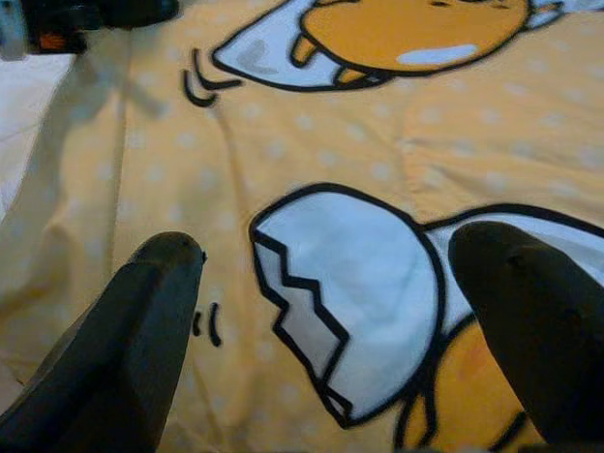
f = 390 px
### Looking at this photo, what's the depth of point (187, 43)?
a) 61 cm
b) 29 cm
b) 29 cm

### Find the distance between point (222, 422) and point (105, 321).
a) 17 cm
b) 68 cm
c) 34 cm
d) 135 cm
a) 17 cm

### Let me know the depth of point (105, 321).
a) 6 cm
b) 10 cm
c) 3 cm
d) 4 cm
a) 6 cm

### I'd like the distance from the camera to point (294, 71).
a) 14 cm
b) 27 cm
b) 27 cm

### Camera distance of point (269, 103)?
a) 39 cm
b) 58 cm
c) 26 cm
c) 26 cm

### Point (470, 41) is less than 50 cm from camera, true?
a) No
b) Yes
b) Yes

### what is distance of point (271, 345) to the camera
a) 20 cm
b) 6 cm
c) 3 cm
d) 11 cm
a) 20 cm

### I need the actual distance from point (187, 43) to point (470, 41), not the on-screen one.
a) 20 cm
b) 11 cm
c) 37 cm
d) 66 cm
a) 20 cm

